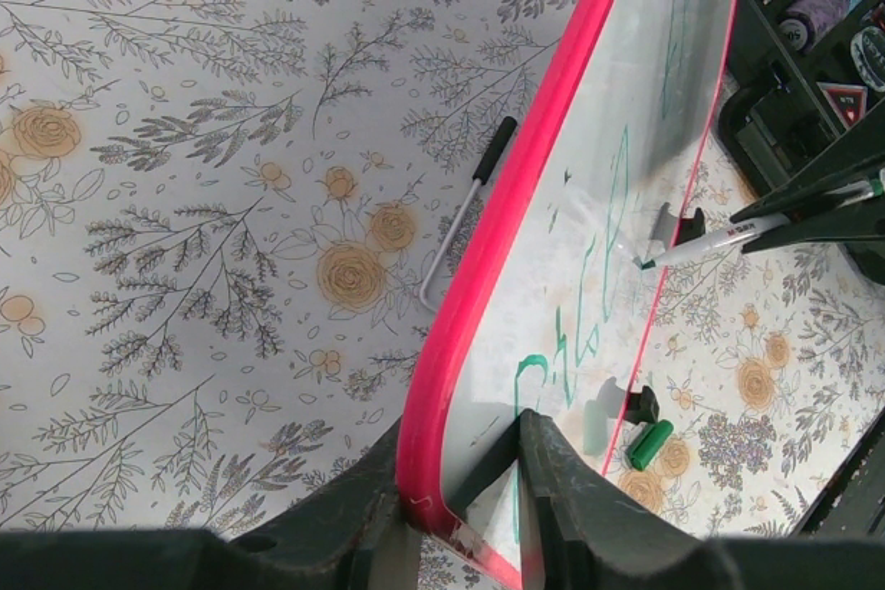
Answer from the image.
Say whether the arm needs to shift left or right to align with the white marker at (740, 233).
I'm going with right.
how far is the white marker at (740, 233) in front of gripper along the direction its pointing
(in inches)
6.2 in or so.
